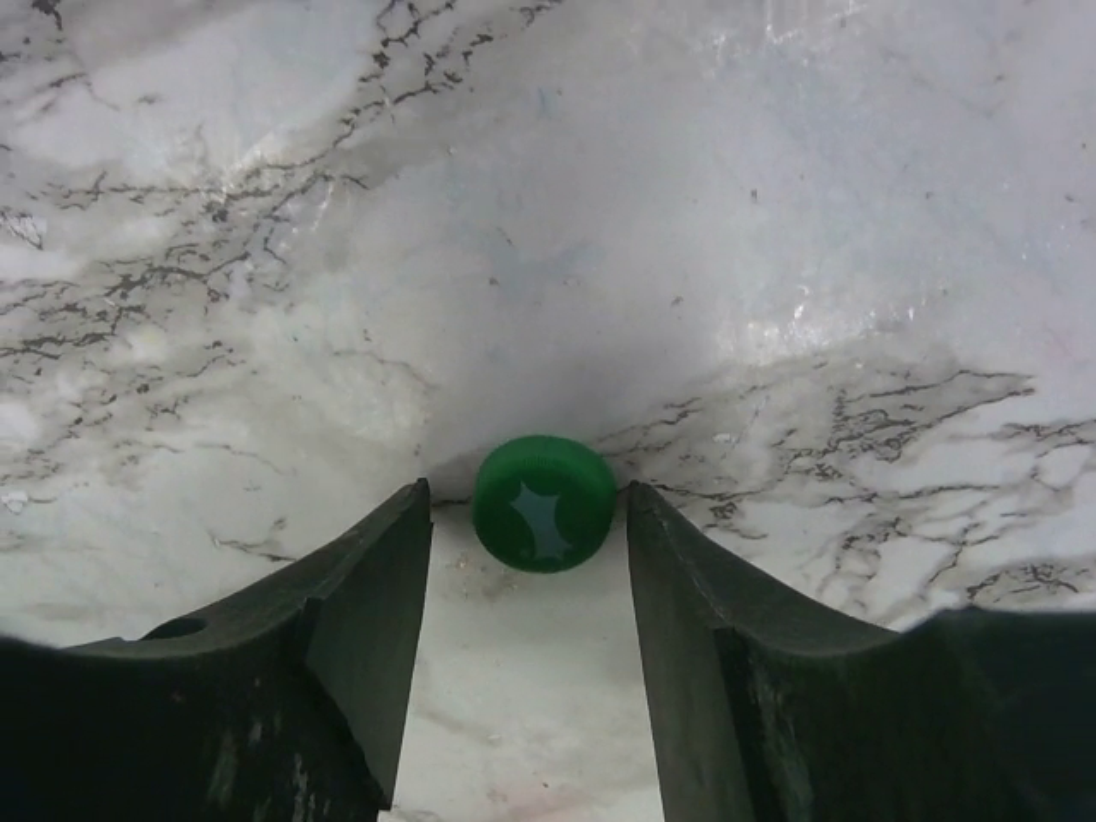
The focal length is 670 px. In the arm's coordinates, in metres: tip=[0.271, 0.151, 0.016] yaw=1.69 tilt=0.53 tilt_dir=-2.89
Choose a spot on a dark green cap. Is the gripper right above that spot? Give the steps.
Dark green cap: pixel (543, 504)
Spot straight below the gripper: (527, 503)
Offset right in the image ≈ 0.004 m
Offset up in the image ≈ 0.002 m
Image right, in the arm's axes = (cos(yaw), sin(yaw)) = (cos(1.69), sin(1.69)) = (-0.119, 0.993)
Image up, in the arm's axes = (-sin(yaw), cos(yaw)) = (-0.993, -0.119)
Move = offset right · image right + offset up · image up = 0.004 · (-0.119, 0.993) + 0.002 · (-0.993, -0.119) = (-0.002, 0.004) m
Goal = tip + move = (0.271, 0.151) + (-0.002, 0.004) = (0.269, 0.155) m
Distance to move = √((-0.002)² + 0.004²) = 0.004 m
Lined up (within 0.02 m)? 0.004 < 0.02, so yes
